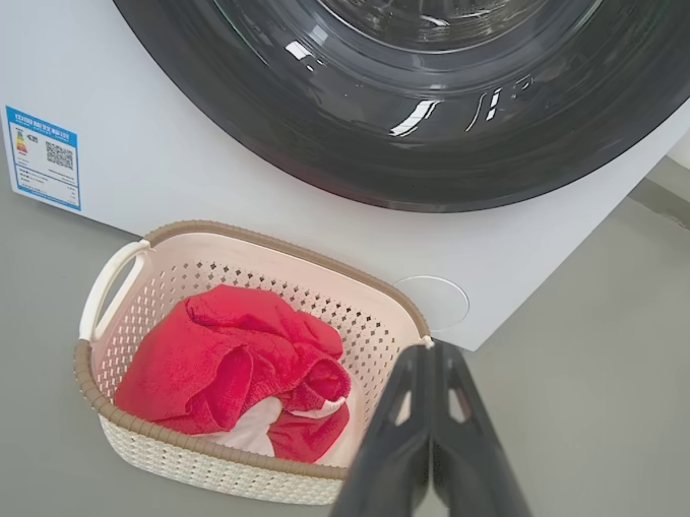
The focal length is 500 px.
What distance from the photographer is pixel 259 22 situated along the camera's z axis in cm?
40.8

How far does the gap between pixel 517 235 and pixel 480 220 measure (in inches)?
1.78

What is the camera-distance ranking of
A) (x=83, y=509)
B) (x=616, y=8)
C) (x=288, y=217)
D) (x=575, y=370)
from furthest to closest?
(x=575, y=370) → (x=288, y=217) → (x=83, y=509) → (x=616, y=8)

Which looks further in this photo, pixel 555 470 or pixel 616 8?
pixel 555 470

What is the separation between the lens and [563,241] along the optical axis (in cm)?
50.4

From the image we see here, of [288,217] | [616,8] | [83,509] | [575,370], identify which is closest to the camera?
[616,8]

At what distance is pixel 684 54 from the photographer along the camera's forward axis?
1.064 feet

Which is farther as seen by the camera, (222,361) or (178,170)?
(178,170)

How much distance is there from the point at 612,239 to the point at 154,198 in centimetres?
90.6

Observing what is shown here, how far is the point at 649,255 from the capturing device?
3.416 ft

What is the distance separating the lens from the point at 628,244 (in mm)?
1038

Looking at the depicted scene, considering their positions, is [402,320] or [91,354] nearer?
[91,354]

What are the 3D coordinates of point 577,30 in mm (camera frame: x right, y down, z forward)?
(176, -173, 360)

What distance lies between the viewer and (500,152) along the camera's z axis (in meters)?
0.411

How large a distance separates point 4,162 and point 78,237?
14.2 centimetres

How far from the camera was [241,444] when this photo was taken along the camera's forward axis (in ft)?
1.467

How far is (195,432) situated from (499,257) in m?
0.341

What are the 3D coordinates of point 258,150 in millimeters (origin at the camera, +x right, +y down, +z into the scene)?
(-72, -91, 451)

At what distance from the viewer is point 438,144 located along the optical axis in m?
0.425

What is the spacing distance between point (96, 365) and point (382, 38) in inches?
13.75

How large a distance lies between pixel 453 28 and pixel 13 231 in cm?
50.6

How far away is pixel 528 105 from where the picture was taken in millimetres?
389

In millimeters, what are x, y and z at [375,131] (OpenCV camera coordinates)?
(27, -106, 429)
